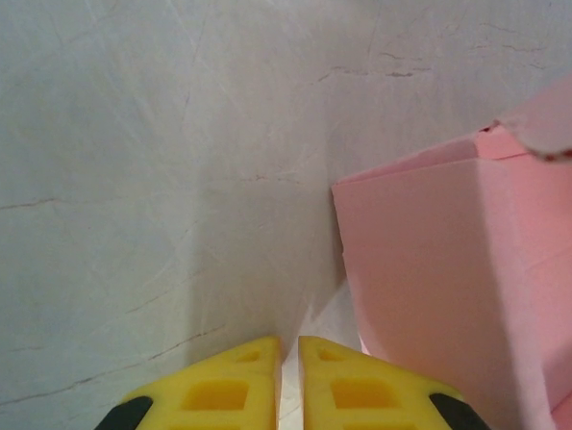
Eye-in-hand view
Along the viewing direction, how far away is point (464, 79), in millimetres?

115 mm

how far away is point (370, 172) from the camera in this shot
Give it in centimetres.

8.2 cm

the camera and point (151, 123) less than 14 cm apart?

yep

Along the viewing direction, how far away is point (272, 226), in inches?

3.4 in

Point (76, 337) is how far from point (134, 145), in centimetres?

3.7 cm

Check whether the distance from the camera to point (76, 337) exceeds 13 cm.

nope

